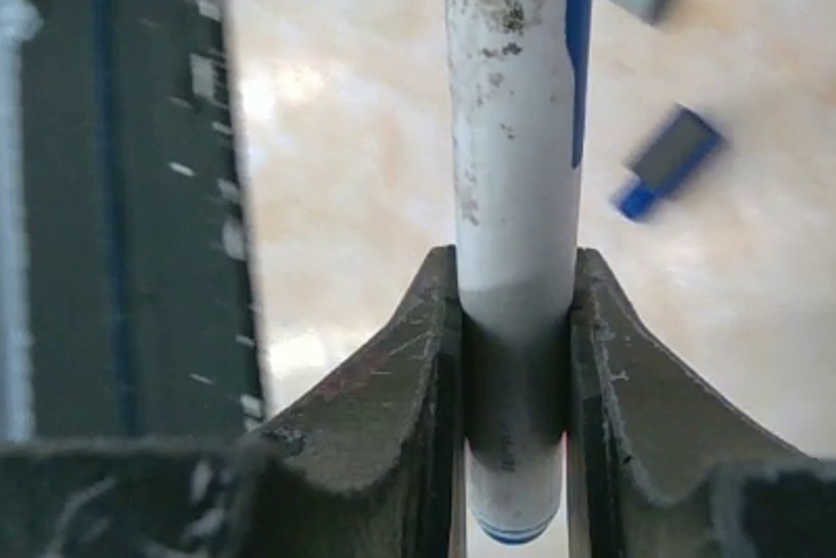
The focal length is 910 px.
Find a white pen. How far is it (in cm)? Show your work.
Pixel: (517, 57)
Endpoints: (449, 87), (585, 94)
Apparent size = √((585 - 449)² + (94 - 87)²) = 136 px
True size ≈ 1.4 cm
Depth = focal length · true size / apparent size = 910 · 1.4 / 136 = 9.4 cm
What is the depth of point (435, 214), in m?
0.29
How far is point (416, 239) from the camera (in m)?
0.29
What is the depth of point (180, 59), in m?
0.35
